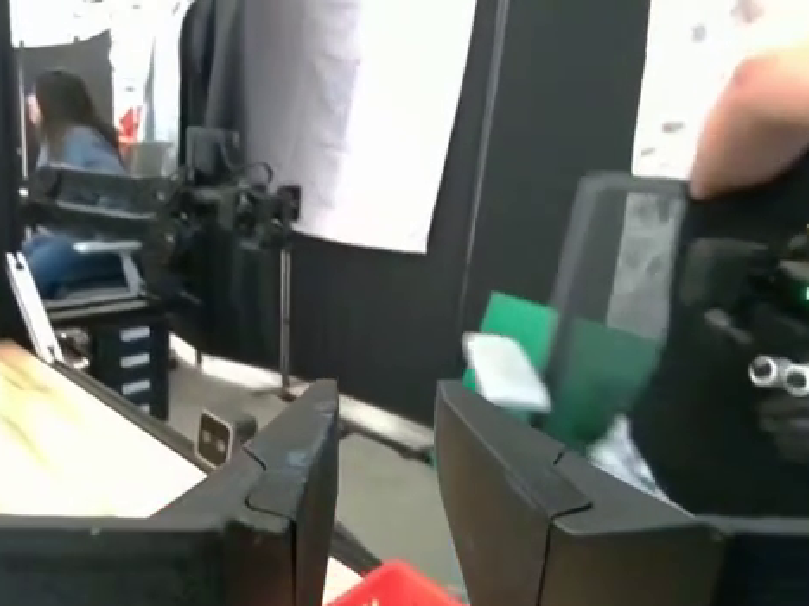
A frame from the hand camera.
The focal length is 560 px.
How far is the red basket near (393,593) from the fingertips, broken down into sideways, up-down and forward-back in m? Right 0.016 meters, down 0.178 meters and forward 0.123 meters.
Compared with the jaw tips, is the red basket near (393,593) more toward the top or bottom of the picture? Bottom.
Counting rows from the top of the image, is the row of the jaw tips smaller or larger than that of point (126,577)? Smaller.
